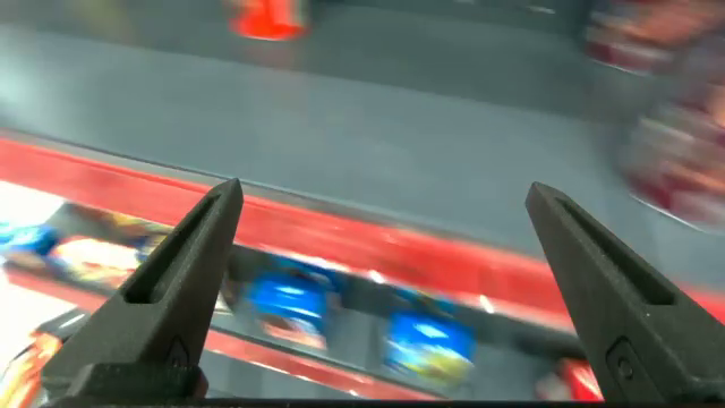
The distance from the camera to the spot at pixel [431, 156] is 28.7 cm.
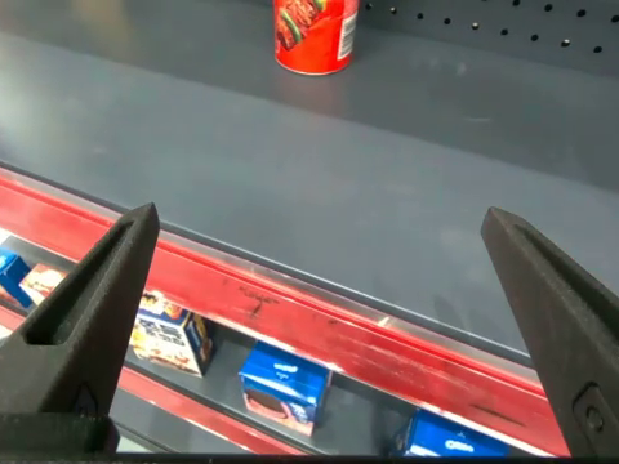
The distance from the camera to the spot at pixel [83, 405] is 7.5 cm.
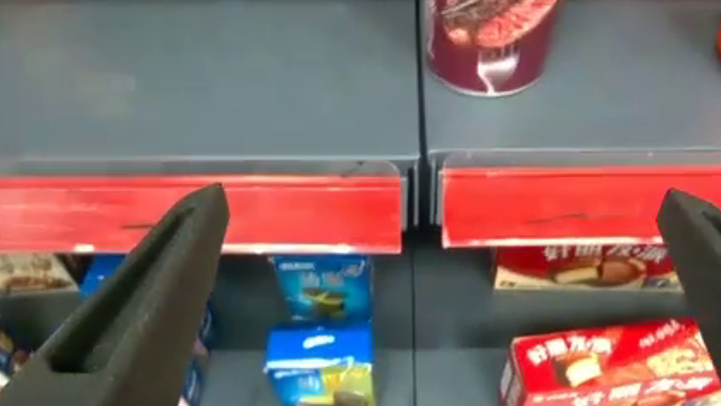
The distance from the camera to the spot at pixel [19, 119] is 28.9 cm.
